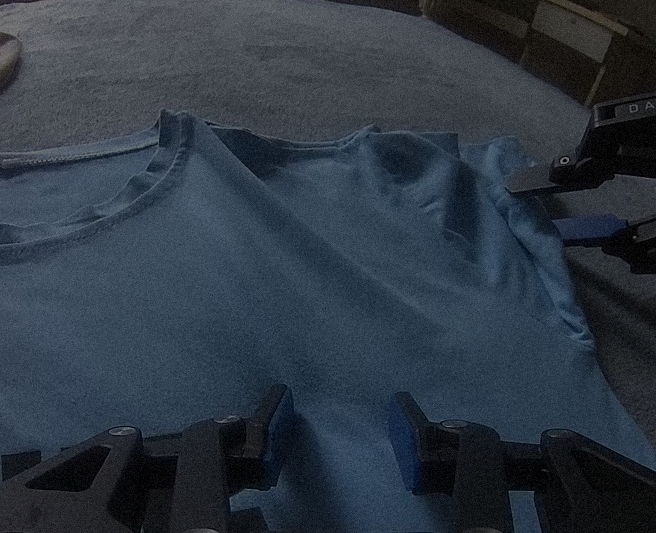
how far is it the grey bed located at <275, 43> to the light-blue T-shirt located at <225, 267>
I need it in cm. 40.1 cm
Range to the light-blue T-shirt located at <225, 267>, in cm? 20.0 cm
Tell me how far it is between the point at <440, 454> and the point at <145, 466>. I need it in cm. 6.4 cm
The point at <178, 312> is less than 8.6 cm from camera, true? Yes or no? No
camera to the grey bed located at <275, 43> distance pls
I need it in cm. 50.7 cm
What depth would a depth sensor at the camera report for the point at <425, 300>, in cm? 20.6 cm
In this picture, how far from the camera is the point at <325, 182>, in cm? 26.8 cm
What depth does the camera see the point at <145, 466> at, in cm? 8.7 cm
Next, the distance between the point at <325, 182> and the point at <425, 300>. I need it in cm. 9.8 cm
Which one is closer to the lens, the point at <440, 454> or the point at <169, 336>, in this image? The point at <440, 454>
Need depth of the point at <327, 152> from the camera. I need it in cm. 28.8 cm
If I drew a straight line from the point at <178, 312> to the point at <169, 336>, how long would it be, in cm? 1.2 cm
